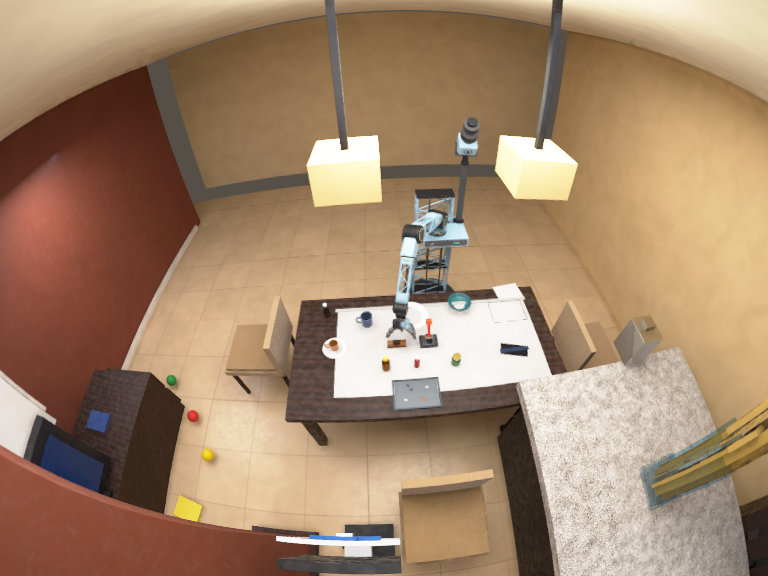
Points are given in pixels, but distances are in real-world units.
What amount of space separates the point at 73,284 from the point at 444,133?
599.9 cm

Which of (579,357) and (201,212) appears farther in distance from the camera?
(201,212)

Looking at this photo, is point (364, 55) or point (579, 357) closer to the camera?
point (579, 357)

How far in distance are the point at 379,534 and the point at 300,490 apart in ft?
2.324

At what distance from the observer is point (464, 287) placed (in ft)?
11.665

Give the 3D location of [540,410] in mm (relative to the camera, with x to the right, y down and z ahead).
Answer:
(886, 693, 1577)

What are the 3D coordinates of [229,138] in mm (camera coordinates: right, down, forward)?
(-2912, -2818, 5111)

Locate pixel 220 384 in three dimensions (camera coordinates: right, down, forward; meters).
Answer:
(-1.616, 0.954, 2.791)

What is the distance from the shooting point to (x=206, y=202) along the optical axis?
5376 millimetres

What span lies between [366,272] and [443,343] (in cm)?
182.9

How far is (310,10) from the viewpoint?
1.999 m

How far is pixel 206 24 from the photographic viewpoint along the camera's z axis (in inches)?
51.60

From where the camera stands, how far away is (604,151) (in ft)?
9.543

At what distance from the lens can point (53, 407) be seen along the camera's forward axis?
167.1 centimetres

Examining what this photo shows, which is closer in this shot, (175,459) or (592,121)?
(175,459)

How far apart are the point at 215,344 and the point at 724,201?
16.305 ft

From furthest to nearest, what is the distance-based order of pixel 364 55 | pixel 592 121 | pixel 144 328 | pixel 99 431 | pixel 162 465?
pixel 364 55 > pixel 144 328 > pixel 592 121 > pixel 162 465 > pixel 99 431

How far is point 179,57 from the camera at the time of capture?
12.410ft

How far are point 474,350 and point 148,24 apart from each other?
2.548 metres

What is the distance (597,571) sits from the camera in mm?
884

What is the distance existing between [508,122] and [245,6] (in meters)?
5.335

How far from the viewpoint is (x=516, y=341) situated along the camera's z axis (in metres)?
2.136

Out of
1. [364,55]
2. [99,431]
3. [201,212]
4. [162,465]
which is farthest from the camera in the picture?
[201,212]
